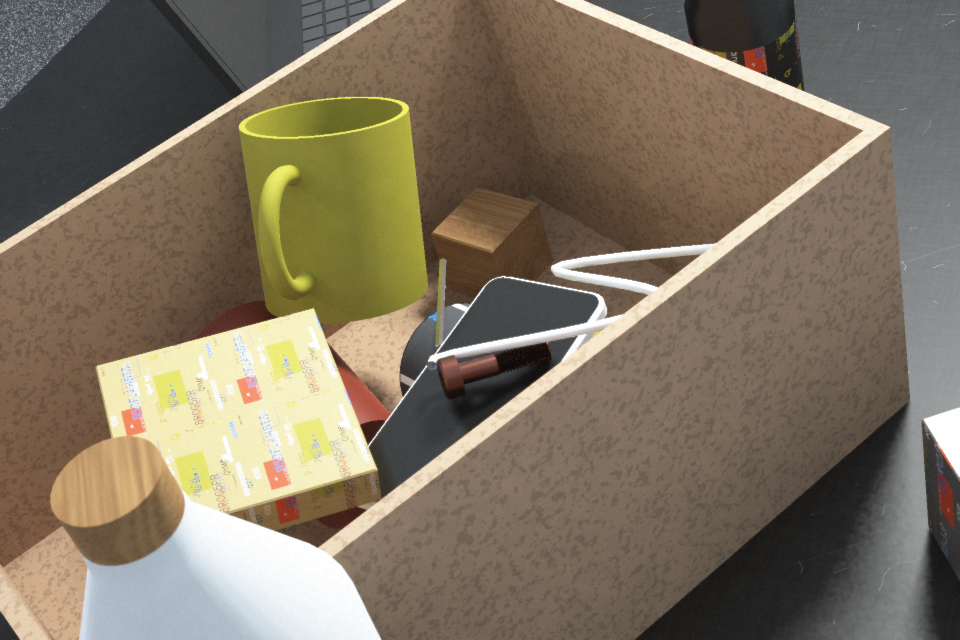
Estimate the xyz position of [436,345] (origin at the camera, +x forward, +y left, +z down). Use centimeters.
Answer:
(71.6, 2.1, 1.2)

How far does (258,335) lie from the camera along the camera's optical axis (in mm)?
685

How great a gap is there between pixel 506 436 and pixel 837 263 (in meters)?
0.184

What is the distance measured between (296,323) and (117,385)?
8.6 centimetres

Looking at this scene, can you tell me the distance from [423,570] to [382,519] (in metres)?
0.038

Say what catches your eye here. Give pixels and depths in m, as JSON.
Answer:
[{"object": "mug", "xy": [335, 207], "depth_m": 0.725}]

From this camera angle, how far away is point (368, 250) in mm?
737

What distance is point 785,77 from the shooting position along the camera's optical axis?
84.1 centimetres

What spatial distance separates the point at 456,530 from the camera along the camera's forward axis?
56.2 centimetres

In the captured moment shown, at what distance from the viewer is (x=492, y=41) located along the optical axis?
851mm

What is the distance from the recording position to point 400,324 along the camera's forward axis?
86.9cm

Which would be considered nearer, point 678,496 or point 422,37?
point 678,496

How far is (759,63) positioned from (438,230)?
20.5 centimetres

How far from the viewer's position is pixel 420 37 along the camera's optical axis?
82.4cm

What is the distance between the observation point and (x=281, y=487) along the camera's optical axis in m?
0.618

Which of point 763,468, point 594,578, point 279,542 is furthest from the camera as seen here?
point 763,468

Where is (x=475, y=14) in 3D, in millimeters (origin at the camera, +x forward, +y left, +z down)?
(841, 3, -175)

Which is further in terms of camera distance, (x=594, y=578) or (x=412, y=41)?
(x=412, y=41)
